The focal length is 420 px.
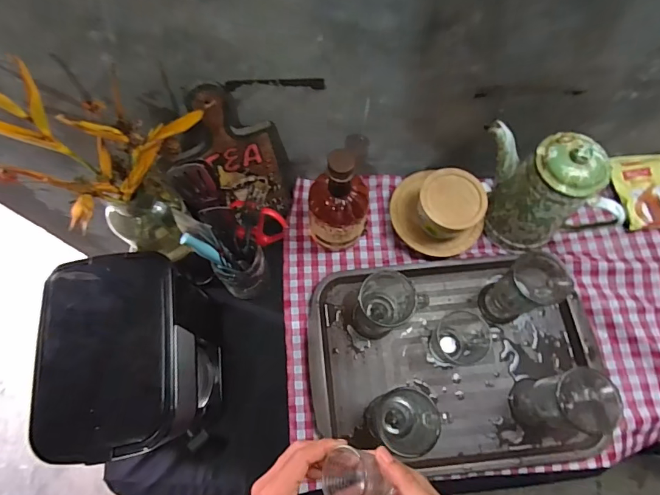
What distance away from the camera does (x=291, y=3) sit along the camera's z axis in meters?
0.409

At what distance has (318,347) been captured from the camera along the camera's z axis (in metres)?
0.646

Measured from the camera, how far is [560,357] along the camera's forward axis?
2.190 feet

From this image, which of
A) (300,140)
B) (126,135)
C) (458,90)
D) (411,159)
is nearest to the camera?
(126,135)

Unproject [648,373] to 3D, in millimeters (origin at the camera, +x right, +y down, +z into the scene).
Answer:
(470, 185, 640)

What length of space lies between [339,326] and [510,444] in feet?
0.964

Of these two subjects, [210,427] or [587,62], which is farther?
[210,427]

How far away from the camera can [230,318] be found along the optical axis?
66.3cm

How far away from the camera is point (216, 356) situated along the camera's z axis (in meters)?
0.629

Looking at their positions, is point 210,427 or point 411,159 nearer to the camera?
point 210,427

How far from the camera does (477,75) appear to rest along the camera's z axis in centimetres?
52.2

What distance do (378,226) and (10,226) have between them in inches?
63.35

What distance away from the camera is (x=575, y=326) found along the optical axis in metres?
0.665

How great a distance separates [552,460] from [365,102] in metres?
0.568

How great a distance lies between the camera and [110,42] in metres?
0.437

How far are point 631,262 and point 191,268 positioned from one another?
27.99 inches

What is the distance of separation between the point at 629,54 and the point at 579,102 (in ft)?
0.281

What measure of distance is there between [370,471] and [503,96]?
488 mm

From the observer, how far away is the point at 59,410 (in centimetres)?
39.1

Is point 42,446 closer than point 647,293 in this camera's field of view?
Yes

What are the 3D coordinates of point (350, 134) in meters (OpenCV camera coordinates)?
(0.031, -0.171, 0.627)

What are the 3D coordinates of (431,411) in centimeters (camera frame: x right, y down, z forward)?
(12.2, 19.8, 52.0)

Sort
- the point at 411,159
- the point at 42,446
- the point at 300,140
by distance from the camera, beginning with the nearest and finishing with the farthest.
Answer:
1. the point at 42,446
2. the point at 300,140
3. the point at 411,159
